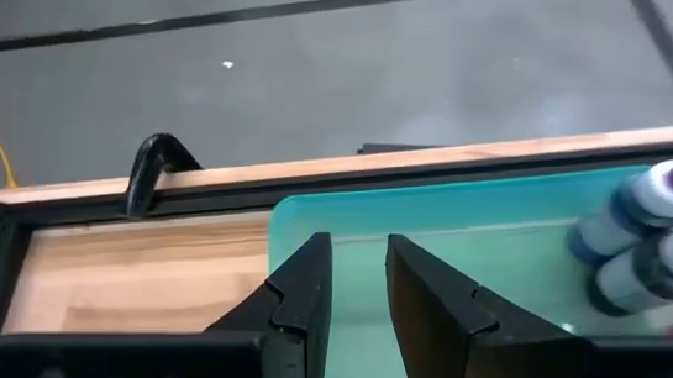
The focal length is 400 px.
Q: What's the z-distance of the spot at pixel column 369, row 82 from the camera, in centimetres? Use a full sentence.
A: The z-distance from the camera to the spot at pixel column 369, row 82 is 146.6 centimetres.
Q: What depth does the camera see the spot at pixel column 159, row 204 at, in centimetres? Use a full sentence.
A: The spot at pixel column 159, row 204 sits 32.7 centimetres from the camera.
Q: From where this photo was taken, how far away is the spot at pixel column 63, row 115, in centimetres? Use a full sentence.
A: Along the camera's viewing axis, the spot at pixel column 63, row 115 is 152.7 centimetres out.
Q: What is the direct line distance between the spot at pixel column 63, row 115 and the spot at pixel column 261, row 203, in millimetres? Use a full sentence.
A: The Euclidean distance from the spot at pixel column 63, row 115 to the spot at pixel column 261, row 203 measures 1595 millimetres.
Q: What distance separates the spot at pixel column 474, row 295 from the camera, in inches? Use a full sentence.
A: The spot at pixel column 474, row 295 appears at a camera distance of 2.8 inches.
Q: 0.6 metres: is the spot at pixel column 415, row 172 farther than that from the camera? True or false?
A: false
